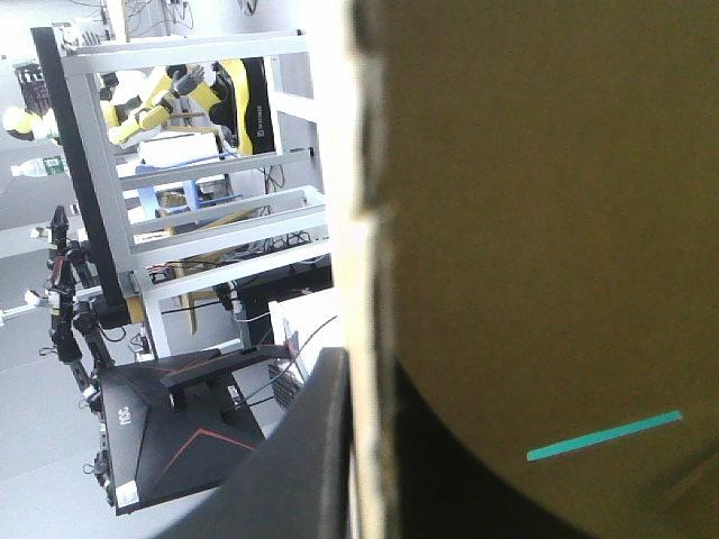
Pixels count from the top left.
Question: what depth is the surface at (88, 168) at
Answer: 156cm.

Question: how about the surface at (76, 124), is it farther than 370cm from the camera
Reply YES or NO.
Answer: NO.

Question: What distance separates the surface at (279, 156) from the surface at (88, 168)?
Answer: 144cm.

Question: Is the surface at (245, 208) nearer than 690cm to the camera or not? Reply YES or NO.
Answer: YES.

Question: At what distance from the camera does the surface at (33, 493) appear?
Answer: 256cm.

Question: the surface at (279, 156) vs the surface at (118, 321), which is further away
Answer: The surface at (279, 156).

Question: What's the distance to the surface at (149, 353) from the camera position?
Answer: 200cm.

